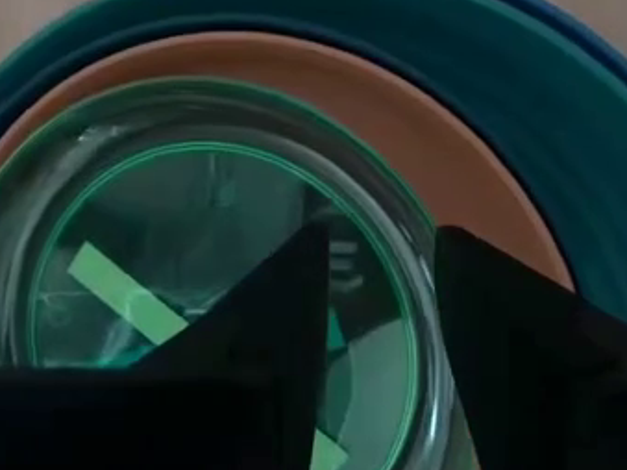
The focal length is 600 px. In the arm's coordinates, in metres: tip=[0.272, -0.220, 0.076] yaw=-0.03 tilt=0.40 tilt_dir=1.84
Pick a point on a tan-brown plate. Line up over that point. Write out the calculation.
Tan-brown plate: at (431, 148)
Where the gripper would land: (401, 221)
Gap right in the image ≈ 0.009 m
Gap up in the image ≈ 0.021 m
Image right, in the arm's axes = (cos(yaw), sin(yaw)) = (cos(-0.03), sin(-0.03)) = (1.000, -0.030)
Image up, in the arm's axes = (-sin(yaw), cos(yaw)) = (0.030, 1.000)
Move = gap right × image right + gap up × image up = 0.009 × (1.000, -0.030) + 0.021 × (0.030, 1.000) = (0.010, 0.021) m
Goal = tip + move = (0.272, -0.220) + (0.010, 0.021) = (0.282, -0.199) m
Distance to move = √(0.010² + 0.021²) = 0.023 m
Lined up to begin with (within 0.02 m)? 0.023 ≥ 0.02, so no
